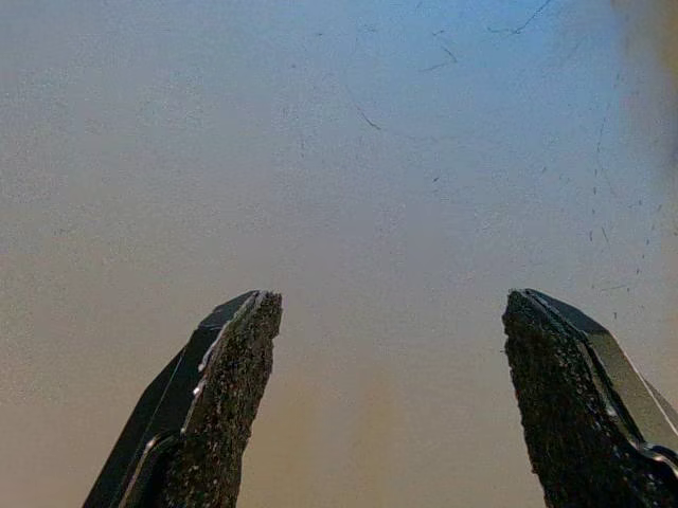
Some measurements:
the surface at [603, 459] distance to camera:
69 mm
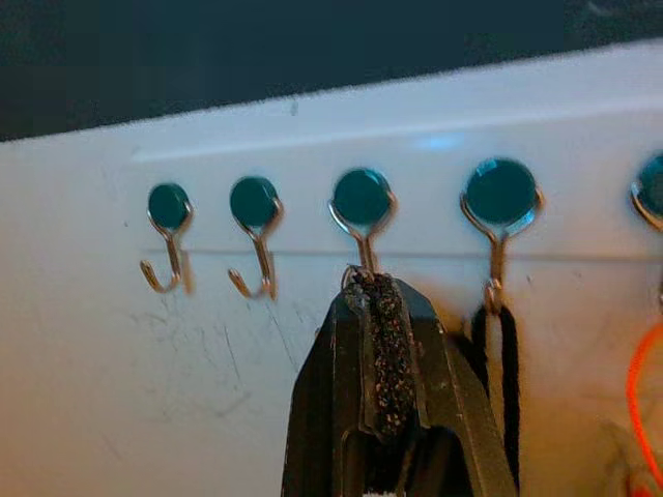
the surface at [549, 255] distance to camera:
116 mm
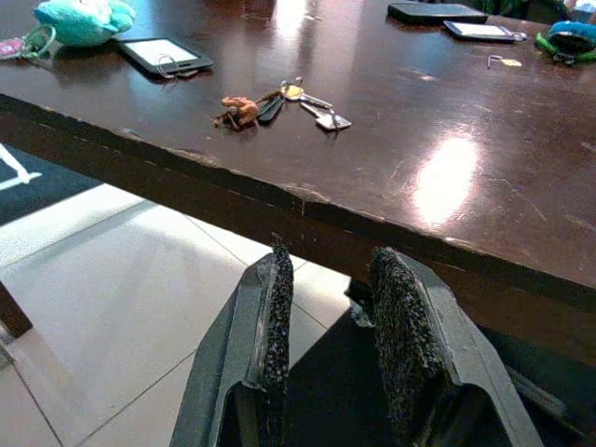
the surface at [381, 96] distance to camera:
323 mm
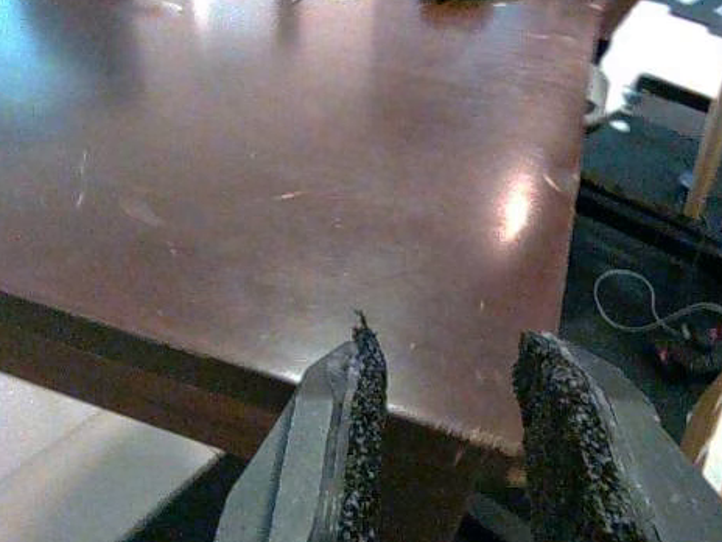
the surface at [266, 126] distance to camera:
286 mm
